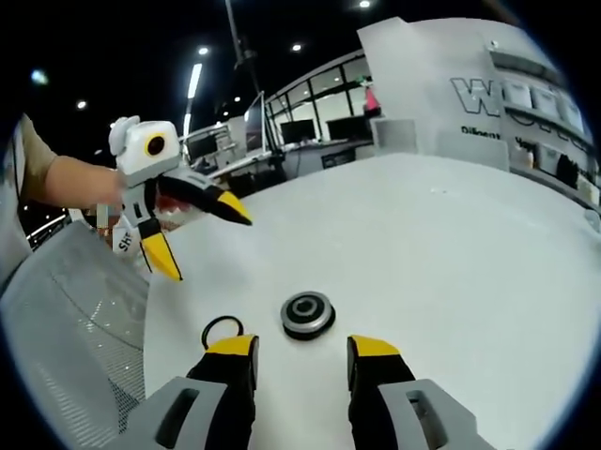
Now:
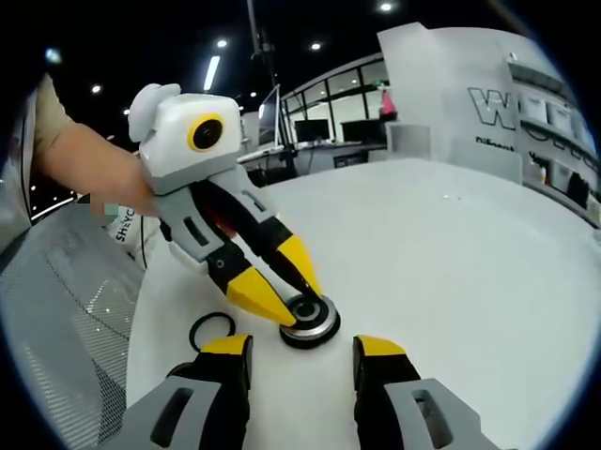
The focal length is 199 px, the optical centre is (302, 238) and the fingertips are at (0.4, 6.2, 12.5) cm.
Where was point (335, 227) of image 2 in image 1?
[326, 228]
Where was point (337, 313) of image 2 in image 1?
[332, 308]
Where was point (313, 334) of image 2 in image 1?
[312, 327]
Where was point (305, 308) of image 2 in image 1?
[304, 305]
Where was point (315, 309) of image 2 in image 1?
[313, 305]
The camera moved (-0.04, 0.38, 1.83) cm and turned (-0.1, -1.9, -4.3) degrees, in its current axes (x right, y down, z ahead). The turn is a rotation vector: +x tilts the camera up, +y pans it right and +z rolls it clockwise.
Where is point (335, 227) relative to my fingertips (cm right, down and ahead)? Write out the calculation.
In image 1: (326, 228)
Lens distortion: small
Corrected for the turn = (326, 228) rotated by (0.1, 1.9, 4.3) degrees = (333, 230)
Parallax in y = 230 - 227 = 3 px, too small to triangulate
Depth ≈ 28.5 cm
Right of the camera = (x - centre x) × depth / focal length = (335 - 302) × 28.5 / 199 = 4.7 cm
Down from the camera = (y - centre y) × depth / focal length = (227 - 238) × 28.5 / 199 = -1.6 cm
Offset = (right, down, depth) - fingertips = (4.7, -1.6, 28.5) - (0.4, 6.2, 12.5) = (4.3, -7.8, 16.0) cm
Would the fingertips close on that exact spot? no
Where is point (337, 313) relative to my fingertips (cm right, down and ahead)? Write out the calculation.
In image 1: (332, 308)
Lens distortion: small
Corrected for the turn = (332, 308) rotated by (0.1, 1.9, 4.3) degrees = (333, 310)
Parallax in x = 333 - 337 = -4 px, too small to triangulate
Depth ≈ 13.6 cm
Right of the camera ≈ 2.5 cm
Down from the camera ≈ 5.5 cm
Offset = (right, down, depth) - fingertips = (2.5, 5.5, 13.6) - (0.4, 6.2, 12.5) = (2.1, -0.7, 1.1) cm
Would the fingertips close on that exact spot? maybe
